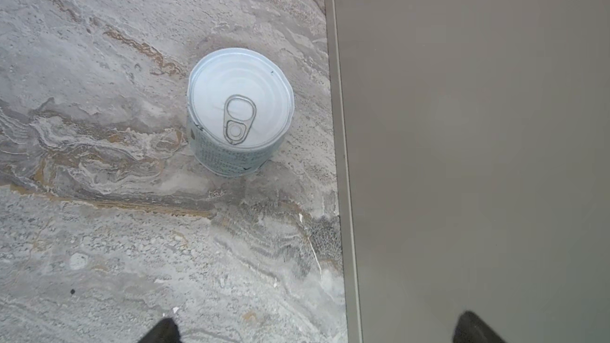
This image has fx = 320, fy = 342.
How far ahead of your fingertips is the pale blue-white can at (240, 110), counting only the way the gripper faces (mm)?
148 millimetres.
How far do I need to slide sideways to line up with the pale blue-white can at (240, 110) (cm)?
5.1 centimetres left.
